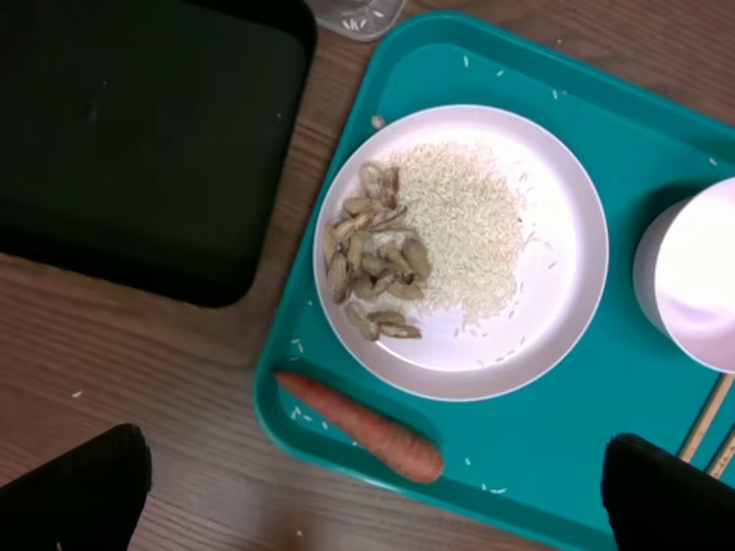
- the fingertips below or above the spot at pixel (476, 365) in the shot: below
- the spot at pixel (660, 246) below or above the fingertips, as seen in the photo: above
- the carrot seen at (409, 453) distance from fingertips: 0.239 meters
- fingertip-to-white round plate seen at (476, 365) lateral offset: 0.067 meters right
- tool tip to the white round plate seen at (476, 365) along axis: 0.206 meters
